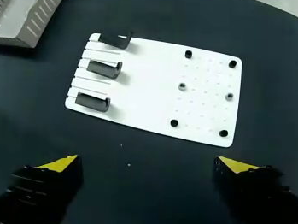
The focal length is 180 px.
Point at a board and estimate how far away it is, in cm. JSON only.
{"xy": [205, 100], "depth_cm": 28.2}
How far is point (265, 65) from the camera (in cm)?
29.3
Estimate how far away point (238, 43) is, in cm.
31.2
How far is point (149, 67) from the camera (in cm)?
31.0
